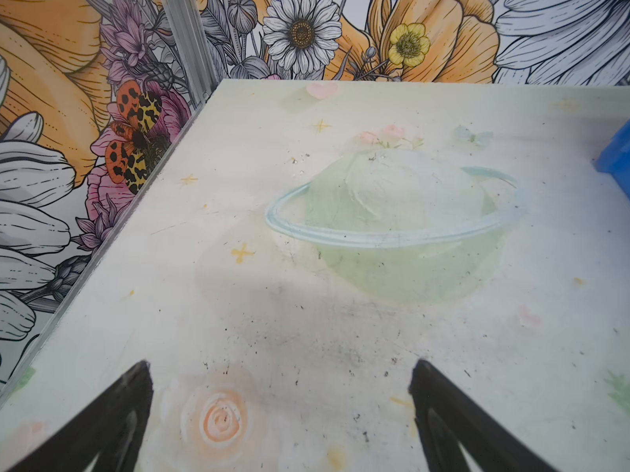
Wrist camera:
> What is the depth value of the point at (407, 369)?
0.210 meters
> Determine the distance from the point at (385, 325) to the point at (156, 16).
0.494 meters
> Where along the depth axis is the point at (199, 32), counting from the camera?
0.431 meters
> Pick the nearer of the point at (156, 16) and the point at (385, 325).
The point at (385, 325)
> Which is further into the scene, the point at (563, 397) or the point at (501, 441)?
The point at (563, 397)
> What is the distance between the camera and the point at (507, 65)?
0.423 meters
